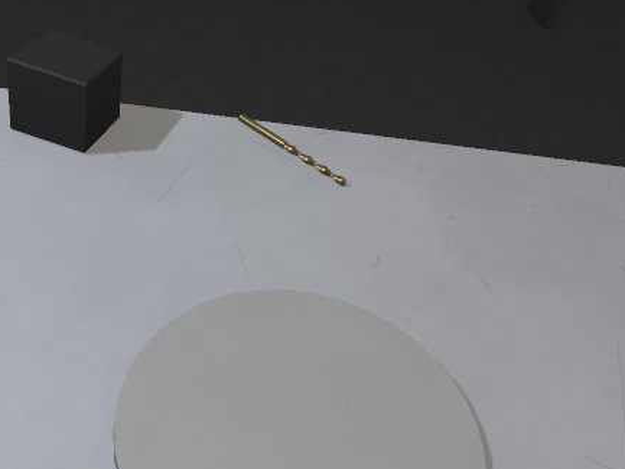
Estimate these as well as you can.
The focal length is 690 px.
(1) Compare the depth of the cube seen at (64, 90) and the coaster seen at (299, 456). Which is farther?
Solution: The cube is further.
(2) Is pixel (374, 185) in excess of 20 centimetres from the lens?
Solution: Yes.
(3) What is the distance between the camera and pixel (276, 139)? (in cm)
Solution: 29.9 centimetres from the camera.
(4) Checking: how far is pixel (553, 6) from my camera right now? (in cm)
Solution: I'd estimate 249.6 centimetres.
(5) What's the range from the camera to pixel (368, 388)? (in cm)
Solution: Roughly 20.4 centimetres.
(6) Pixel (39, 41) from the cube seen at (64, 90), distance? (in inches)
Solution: About 1.1 inches apart.
